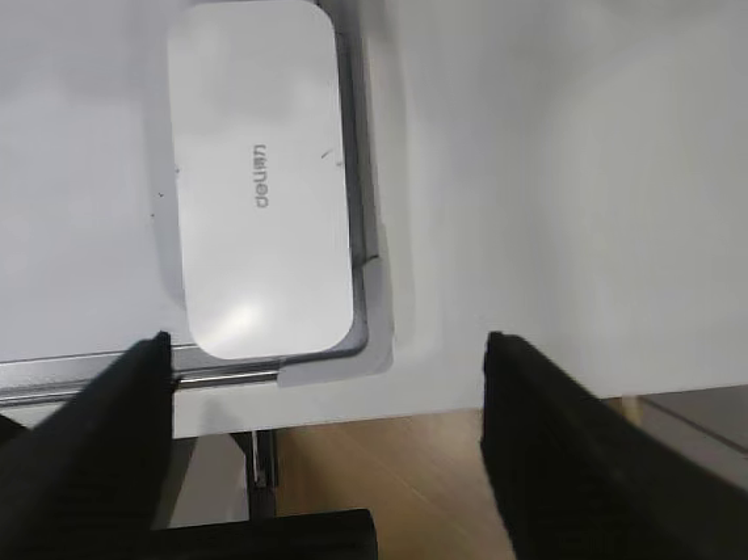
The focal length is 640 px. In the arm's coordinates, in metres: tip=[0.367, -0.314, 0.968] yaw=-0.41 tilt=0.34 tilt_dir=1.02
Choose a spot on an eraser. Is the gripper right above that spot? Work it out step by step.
Eraser: at (257, 179)
Going straight down, the gripper lands at: (303, 286)
Error right in the picture: about -0.016 m
Error up in the picture: about 0.040 m
Picture right, in the arm's axes = (cos(yaw), sin(yaw)) = (cos(-0.41), sin(-0.41)) = (0.917, -0.399)
Picture up, in the arm's axes = (-sin(yaw), cos(yaw)) = (0.399, 0.917)
Move = error right * picture right + error up * picture up = -0.016 * (0.917, -0.399) + 0.040 * (0.399, 0.917) = (0.001, 0.043) m
New position = tip + move = (0.367, -0.314) + (0.001, 0.043) = (0.368, -0.271) m
Distance to move = sqrt(0.001^2 + 0.043^2) = 0.043 m
Lined up (within 0.02 m)? 0.043 >= 0.02, so no
